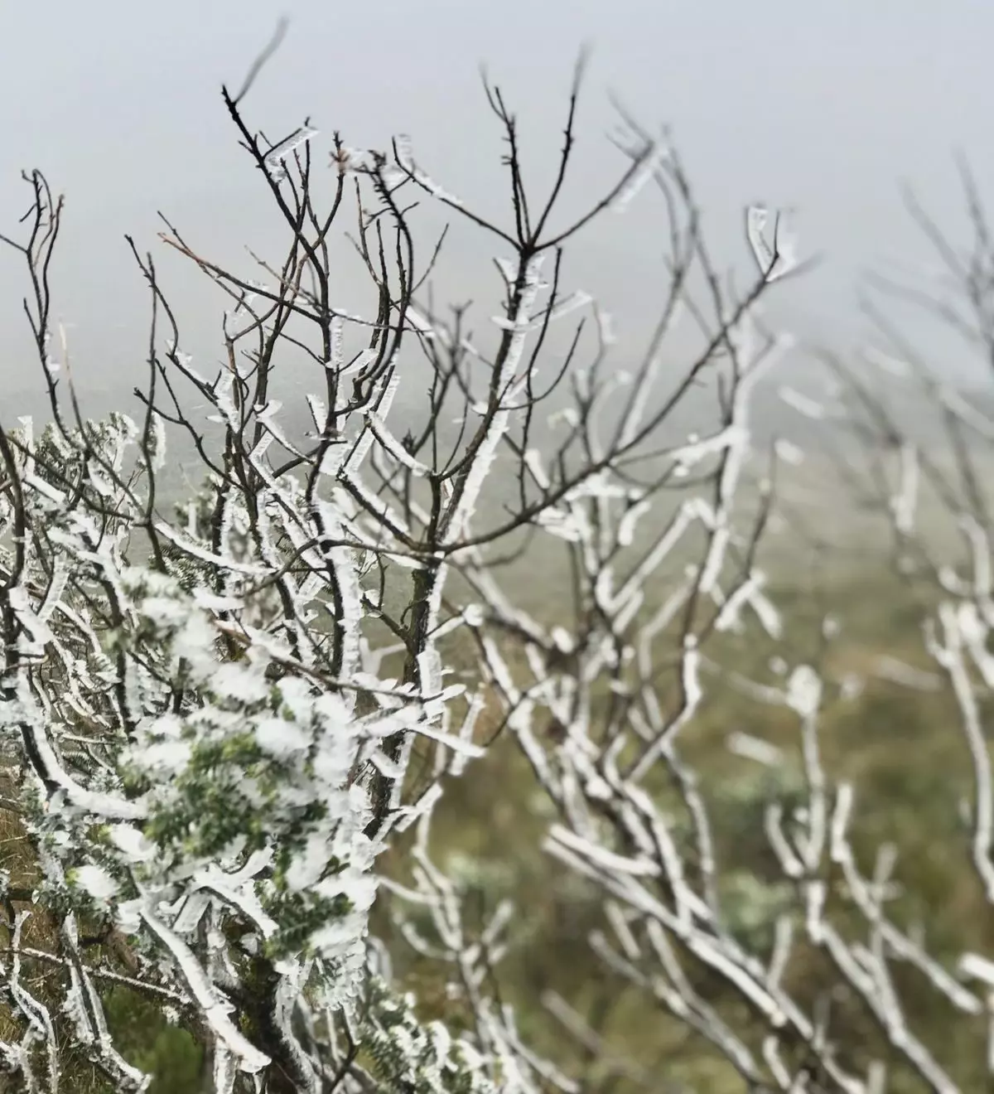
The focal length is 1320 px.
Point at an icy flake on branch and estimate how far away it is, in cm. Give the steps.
Position in the image: (779, 249)
Endpoints: (755, 205), (784, 276)
Span in pixels = √((784 − 755)² + (276 − 205)²) = 77 px
Actual span ≈ 4.2 cm
Depth = focal length × actual span / span in pixels = 1320 × 4.2 / 77 = 72.0 cm
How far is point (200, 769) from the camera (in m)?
0.58
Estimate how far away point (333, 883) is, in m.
0.60
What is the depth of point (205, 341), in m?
0.72
